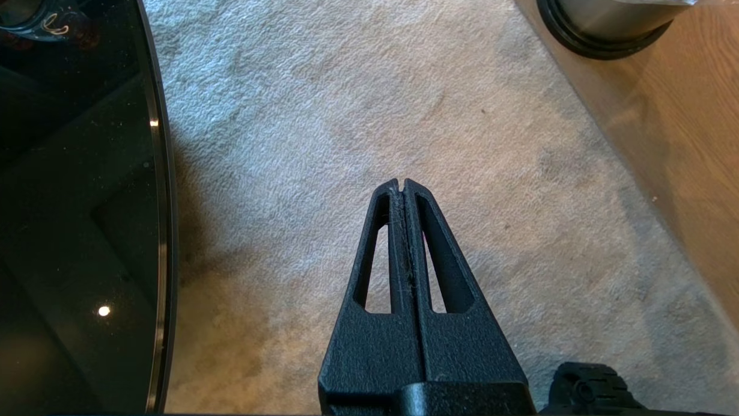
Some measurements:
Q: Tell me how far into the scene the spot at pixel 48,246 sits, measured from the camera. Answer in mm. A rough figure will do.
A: 196
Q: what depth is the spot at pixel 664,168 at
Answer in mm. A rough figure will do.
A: 646
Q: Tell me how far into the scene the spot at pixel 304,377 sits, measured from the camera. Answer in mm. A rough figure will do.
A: 623
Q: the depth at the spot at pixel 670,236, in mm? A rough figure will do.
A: 643
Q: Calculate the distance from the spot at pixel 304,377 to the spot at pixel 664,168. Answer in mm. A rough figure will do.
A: 681
